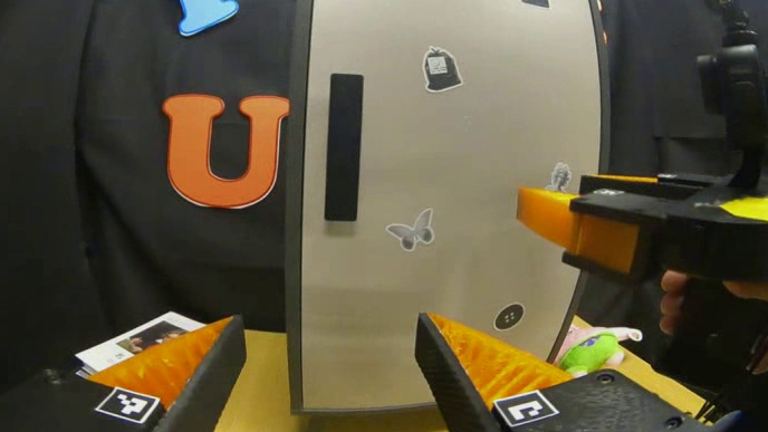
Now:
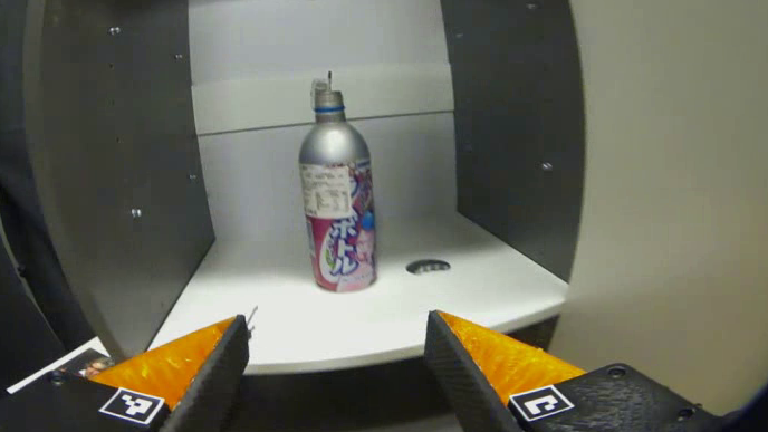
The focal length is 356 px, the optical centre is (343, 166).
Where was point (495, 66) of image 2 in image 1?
hidden
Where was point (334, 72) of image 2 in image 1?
hidden
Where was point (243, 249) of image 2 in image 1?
hidden
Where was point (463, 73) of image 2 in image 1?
hidden
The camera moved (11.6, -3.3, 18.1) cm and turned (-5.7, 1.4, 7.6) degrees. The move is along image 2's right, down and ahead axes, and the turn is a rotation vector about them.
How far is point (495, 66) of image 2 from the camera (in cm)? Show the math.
Match in image 1: hidden, so can't triangulate
Depth ≈ 33.9 cm
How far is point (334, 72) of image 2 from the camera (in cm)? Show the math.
Match in image 1: hidden, so can't triangulate
Depth ≈ 44.0 cm
